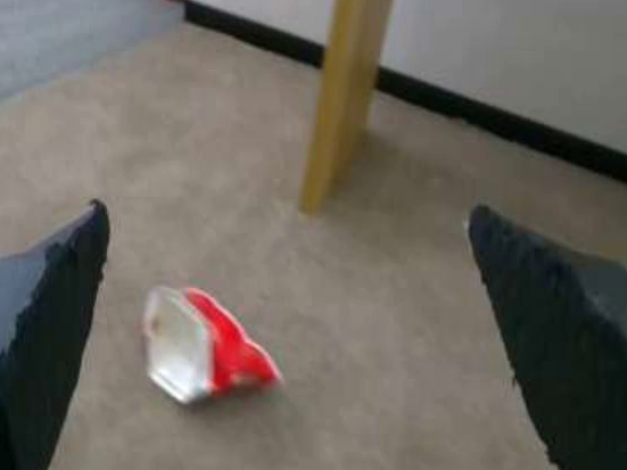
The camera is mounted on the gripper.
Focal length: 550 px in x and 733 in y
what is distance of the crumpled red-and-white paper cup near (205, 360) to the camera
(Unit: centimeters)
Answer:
Roughly 52.2 centimeters
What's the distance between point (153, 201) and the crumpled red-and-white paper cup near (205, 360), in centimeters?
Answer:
Roughly 33.2 centimeters
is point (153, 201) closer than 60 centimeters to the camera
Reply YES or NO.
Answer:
NO
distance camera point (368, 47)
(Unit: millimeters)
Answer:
Roughly 1001 millimeters
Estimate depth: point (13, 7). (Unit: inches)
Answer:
Roughly 51.4 inches
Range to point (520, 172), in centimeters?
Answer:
Roughly 123.2 centimeters
